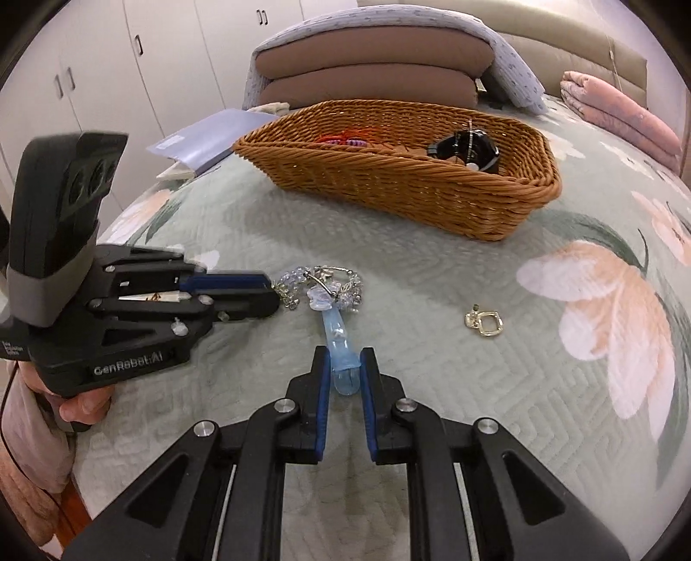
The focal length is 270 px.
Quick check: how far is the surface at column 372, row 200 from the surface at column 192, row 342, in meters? 0.166
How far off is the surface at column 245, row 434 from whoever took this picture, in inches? 2.5
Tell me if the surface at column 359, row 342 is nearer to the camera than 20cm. Yes
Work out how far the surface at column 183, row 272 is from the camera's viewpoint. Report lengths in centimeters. 14.7
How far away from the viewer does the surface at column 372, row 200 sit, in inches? 8.1
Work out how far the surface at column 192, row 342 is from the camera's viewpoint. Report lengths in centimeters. 10.5
